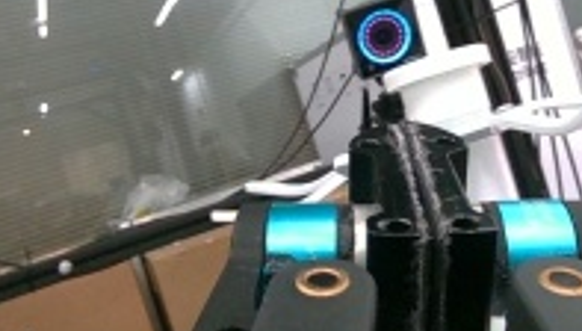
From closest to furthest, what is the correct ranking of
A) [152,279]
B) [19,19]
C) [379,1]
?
1. [379,1]
2. [152,279]
3. [19,19]

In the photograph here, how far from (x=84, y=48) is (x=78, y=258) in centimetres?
185.1

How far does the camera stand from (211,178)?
9.252 feet

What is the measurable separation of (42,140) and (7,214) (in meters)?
0.312

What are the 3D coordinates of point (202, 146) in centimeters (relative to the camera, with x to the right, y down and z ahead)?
(-37.7, -8.5, 281.5)

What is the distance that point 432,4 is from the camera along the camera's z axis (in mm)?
1361

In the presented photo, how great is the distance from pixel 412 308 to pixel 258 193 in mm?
1050

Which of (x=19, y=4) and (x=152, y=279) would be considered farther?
(x=19, y=4)

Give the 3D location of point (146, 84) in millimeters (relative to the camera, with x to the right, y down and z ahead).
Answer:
(-604, -344, 2753)

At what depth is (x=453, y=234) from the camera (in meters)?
0.083

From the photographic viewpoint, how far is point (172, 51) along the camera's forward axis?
9.195ft

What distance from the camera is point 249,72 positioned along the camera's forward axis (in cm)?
290.6

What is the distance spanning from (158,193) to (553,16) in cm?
150.8

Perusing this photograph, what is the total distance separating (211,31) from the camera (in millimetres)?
2862

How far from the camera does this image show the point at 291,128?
2.953 metres

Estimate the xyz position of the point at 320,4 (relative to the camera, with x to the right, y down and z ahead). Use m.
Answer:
(0.145, -0.766, 3.038)

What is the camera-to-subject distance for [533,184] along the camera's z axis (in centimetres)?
125.5

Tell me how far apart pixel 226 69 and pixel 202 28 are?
20.6cm

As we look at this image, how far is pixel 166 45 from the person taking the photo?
279.8 centimetres

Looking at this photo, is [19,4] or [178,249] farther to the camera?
[19,4]

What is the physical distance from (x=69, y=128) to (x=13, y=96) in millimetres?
239

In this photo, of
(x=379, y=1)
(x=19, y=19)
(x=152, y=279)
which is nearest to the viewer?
(x=379, y=1)

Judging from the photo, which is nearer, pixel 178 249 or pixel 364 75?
pixel 364 75
